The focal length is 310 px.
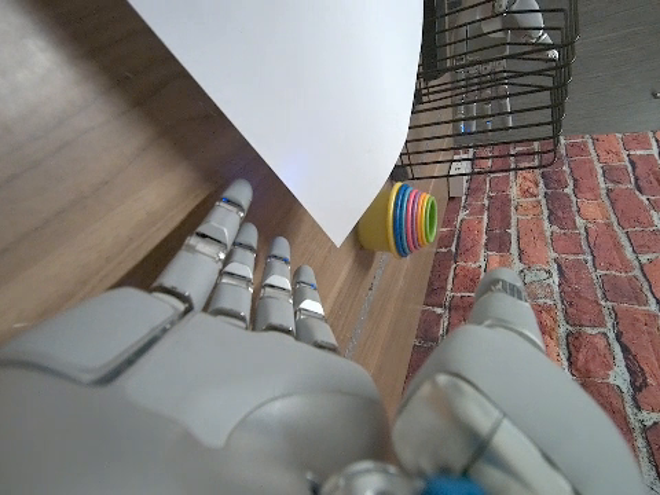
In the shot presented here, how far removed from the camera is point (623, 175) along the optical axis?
0.857m

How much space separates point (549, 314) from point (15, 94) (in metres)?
0.748

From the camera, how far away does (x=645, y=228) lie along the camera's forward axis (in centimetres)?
69.5

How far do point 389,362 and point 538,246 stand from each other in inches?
19.86

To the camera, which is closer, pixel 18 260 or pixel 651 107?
pixel 18 260

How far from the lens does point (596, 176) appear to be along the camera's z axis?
88.6 cm

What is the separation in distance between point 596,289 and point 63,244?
2.621ft

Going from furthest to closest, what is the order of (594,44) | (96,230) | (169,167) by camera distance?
1. (594,44)
2. (169,167)
3. (96,230)

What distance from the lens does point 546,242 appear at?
0.747m

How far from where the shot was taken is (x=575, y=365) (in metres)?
0.524

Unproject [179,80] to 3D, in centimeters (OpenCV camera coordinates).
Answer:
(-8.0, -8.2, 16.5)

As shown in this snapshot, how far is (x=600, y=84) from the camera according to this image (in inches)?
65.38

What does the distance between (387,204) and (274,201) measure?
151 mm

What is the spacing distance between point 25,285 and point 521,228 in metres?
0.924

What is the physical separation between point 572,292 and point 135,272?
75.3 centimetres

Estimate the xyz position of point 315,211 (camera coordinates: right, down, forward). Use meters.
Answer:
(-0.010, -0.021, 0.199)

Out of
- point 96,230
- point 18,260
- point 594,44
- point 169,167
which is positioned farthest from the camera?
point 594,44

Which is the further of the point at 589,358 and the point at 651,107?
the point at 651,107

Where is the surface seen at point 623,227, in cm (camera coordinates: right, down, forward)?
(67.0, -4.1, 71.8)

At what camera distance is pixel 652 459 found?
40.9cm

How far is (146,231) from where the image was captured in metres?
0.149

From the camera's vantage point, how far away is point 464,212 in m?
0.931

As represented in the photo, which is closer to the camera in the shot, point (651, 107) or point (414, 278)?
point (414, 278)
